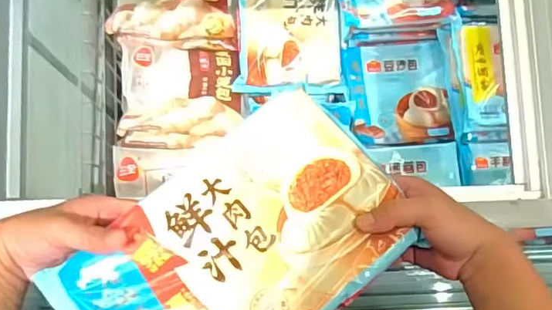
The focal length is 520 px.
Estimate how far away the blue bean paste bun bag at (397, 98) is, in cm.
103.3
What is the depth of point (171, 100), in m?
0.966
